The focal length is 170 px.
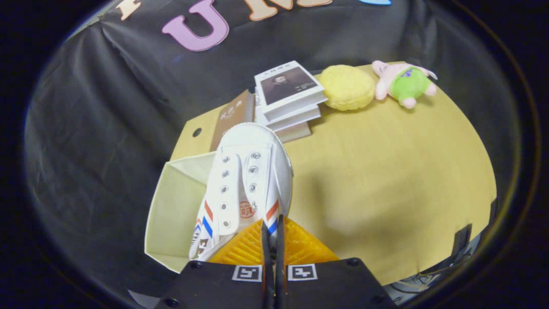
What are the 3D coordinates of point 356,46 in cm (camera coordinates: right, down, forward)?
(37.1, -56.5, 54.7)

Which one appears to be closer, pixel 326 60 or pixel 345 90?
pixel 345 90

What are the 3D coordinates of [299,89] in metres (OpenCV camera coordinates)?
(0.067, -0.194, 0.410)

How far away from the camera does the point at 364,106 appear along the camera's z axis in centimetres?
40.6

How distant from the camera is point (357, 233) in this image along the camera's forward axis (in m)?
0.268

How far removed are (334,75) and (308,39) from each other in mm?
362

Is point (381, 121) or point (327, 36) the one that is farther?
point (327, 36)

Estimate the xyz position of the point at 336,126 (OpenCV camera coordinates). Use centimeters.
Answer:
(16.8, -8.7, 43.0)

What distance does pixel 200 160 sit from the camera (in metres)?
0.336

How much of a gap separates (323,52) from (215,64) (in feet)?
1.747

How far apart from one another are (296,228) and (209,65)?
35.96 inches

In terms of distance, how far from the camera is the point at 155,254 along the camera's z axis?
0.229 m

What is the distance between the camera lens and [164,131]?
88.7cm

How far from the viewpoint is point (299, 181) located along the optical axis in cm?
38.5

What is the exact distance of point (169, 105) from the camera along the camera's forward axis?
0.892 metres

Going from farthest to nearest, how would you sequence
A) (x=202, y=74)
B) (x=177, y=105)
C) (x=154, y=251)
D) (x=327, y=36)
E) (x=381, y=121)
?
(x=177, y=105) → (x=202, y=74) → (x=327, y=36) → (x=381, y=121) → (x=154, y=251)

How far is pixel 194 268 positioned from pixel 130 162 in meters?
0.908

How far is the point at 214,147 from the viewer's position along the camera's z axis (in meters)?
0.535

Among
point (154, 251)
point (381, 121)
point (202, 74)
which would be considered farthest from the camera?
point (202, 74)

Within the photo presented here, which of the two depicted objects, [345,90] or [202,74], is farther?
[202,74]

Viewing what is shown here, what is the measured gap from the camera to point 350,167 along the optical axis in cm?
35.2

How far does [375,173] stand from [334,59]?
648 mm

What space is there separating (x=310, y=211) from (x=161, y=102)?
1087 mm
